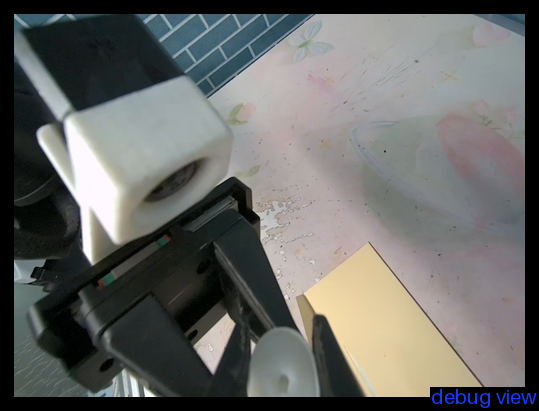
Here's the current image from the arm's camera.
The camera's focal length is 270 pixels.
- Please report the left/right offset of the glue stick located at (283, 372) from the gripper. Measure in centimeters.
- 0.2 cm to the right
